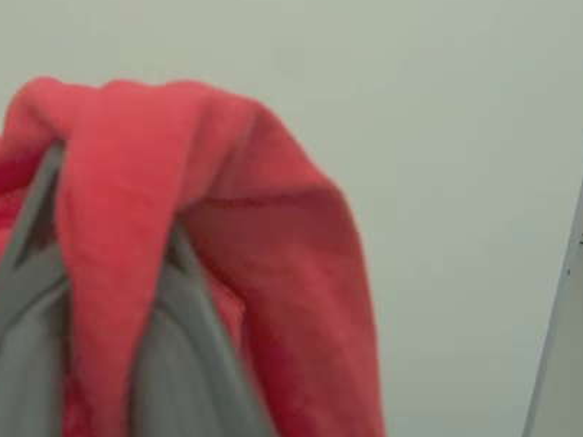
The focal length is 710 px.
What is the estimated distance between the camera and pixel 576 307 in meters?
2.995

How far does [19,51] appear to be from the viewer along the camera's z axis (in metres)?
0.633

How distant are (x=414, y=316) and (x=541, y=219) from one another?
9.40 inches

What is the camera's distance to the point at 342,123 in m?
0.881

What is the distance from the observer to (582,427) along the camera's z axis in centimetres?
212.1

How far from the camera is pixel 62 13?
0.647 metres

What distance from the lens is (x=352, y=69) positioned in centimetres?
86.9

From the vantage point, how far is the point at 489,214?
3.482 feet

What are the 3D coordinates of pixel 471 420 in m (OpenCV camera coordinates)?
(0.234, 0.273, 1.151)

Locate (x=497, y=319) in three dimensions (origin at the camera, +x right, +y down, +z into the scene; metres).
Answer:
(0.267, 0.131, 1.124)

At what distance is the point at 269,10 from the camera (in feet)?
2.567
